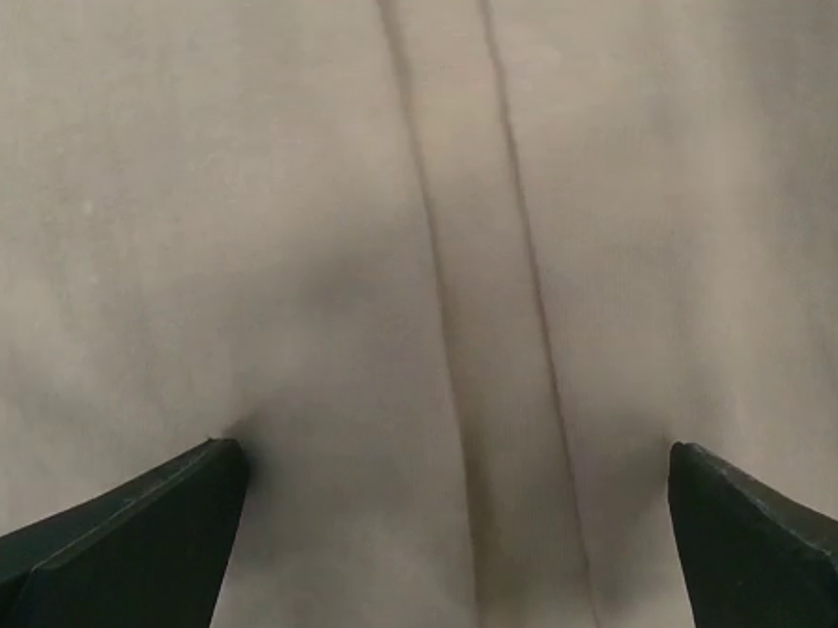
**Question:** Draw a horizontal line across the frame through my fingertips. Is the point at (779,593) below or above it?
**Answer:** Below

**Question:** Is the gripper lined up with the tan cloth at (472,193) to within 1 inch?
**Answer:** Nope

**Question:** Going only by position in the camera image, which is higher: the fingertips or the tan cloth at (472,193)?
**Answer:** The tan cloth at (472,193)

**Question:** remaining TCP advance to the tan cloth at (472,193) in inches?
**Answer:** Roughly 1.2 inches

